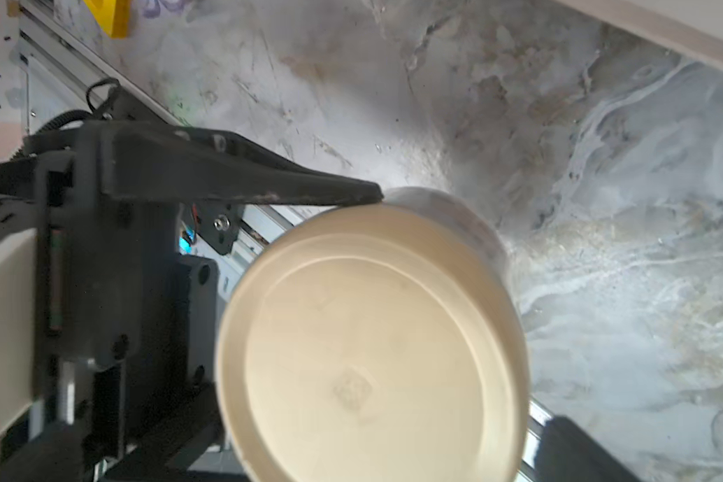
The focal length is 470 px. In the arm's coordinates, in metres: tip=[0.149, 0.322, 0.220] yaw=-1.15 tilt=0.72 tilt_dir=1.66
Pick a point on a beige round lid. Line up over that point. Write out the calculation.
Beige round lid: pixel (373, 373)
Where the gripper would land: (364, 394)
Offset right in the image ≈ 0.002 m
Offset up in the image ≈ 0.004 m
Image right, in the arm's axes = (cos(yaw), sin(yaw)) = (cos(-1.15), sin(-1.15)) = (0.408, -0.913)
Image up, in the arm's axes = (-sin(yaw), cos(yaw)) = (0.913, 0.408)
Move = offset right · image right + offset up · image up = 0.002 · (0.408, -0.913) + 0.004 · (0.913, 0.408) = (0.004, 0.000) m
Goal = tip + move = (0.149, 0.322) + (0.004, 0.000) = (0.153, 0.322) m
Distance to move = √(0.004² + 0.000²) = 0.004 m
Lined up already (within 0.02 m)? 0.004 < 0.02, so yes
